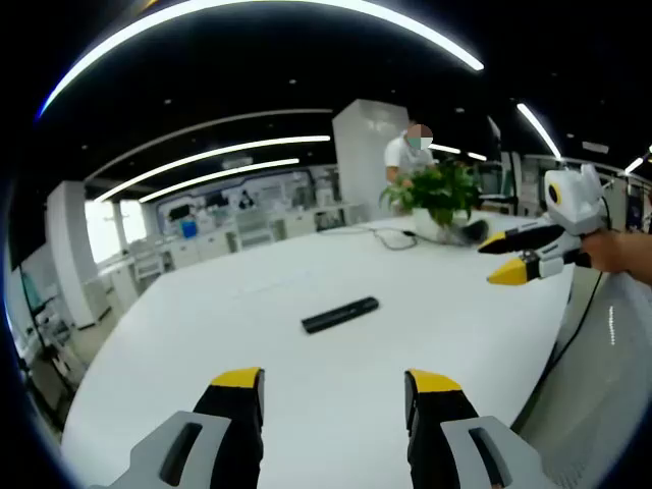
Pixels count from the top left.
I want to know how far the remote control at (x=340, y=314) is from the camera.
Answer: 0.38 metres
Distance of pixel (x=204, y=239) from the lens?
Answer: 2.33 metres
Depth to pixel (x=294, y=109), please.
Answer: 3.24 metres
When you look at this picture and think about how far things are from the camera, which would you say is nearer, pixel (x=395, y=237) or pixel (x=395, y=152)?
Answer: pixel (x=395, y=237)
